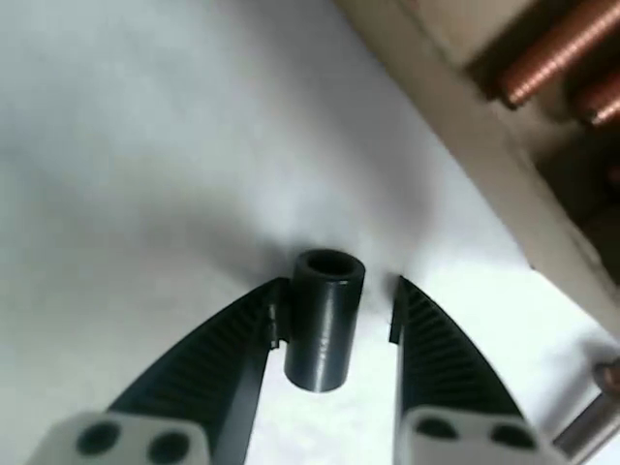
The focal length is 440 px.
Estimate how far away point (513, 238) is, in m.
0.120
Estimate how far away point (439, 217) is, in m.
0.123
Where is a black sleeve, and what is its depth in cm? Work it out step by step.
Position in the image: (325, 334)
Edges: (307, 390), (332, 250)
Size in pixels = √((332 − 307)² + (390 − 250)²) = 142 px
Physical size ≈ 4.3 cm
Distance = focal length × physical size ÷ size in pixels = 440 × 4.3 ÷ 142 = 13.3 cm
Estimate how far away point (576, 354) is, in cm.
13.9
